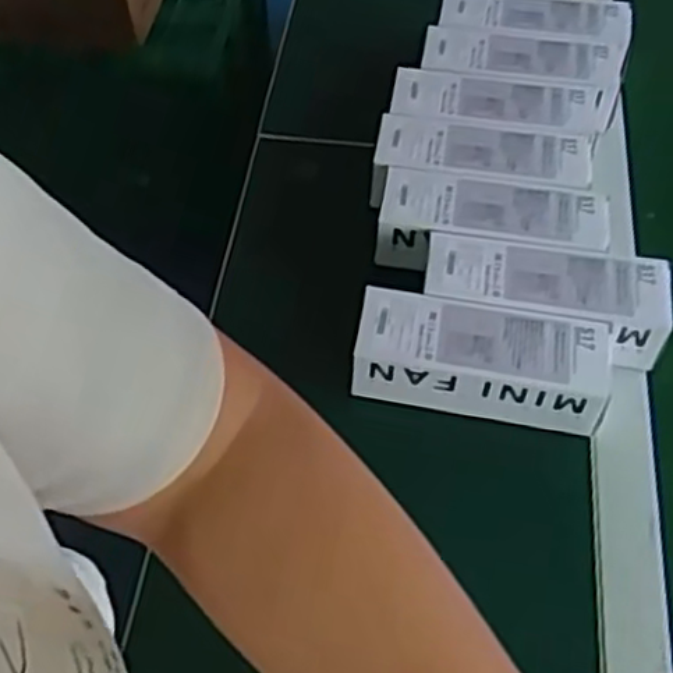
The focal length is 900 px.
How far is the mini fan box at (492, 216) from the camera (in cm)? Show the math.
Endpoints: (377, 216), (609, 239)
Actual size ≈ 18.7 cm
Apparent size = sqrt((609 - 377)^2 + (239 - 216)^2) = 233 px
Depth = focal length * actual size / apparent size = 900 * 18.7 / 233 = 72.2 cm
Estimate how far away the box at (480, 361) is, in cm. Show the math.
Endpoints: (355, 342), (610, 385)
Actual size ≈ 18.8 cm
Apparent size = sqrt((610 - 355)^2 + (385 - 342)^2) = 259 px
Depth = focal length * actual size / apparent size = 900 * 18.8 / 259 = 65.3 cm
